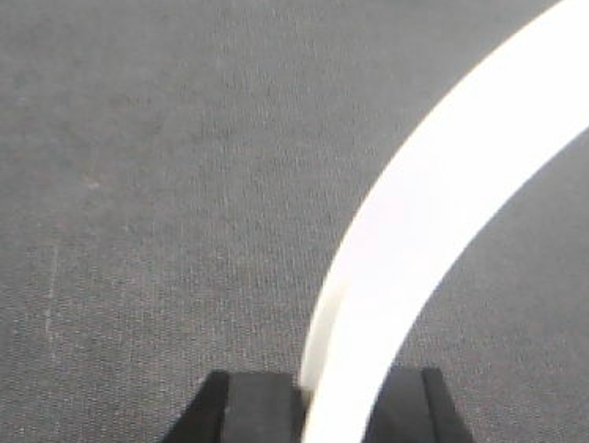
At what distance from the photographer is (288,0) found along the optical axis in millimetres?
552

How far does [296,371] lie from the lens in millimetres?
369

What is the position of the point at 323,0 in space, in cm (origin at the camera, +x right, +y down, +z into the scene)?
(2.1, -15.9, 55.6)

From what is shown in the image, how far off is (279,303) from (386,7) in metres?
0.27

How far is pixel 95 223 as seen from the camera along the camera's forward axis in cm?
41.4

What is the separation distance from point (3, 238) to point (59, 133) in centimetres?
7.9

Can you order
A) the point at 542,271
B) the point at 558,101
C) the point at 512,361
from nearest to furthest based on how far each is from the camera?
1. the point at 558,101
2. the point at 512,361
3. the point at 542,271

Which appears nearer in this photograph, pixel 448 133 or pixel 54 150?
pixel 448 133

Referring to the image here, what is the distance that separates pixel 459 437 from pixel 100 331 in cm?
30.4

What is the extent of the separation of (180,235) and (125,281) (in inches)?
1.52

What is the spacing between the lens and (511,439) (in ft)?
1.18

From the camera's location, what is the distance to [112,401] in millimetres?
356

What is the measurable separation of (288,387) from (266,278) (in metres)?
0.30

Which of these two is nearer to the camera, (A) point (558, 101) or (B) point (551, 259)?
(A) point (558, 101)

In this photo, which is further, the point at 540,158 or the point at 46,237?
the point at 46,237

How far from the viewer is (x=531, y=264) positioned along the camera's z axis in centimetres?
42.2

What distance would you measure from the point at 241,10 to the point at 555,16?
477mm

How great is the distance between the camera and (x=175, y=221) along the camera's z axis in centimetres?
42.0

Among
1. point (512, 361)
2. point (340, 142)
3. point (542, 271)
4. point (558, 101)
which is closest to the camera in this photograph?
point (558, 101)

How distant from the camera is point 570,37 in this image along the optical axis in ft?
0.27

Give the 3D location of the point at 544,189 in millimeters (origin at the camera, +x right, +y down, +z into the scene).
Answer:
(147, -19, 457)

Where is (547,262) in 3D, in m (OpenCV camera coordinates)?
(0.138, 0.022, 0.424)

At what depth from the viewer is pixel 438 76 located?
0.52 meters
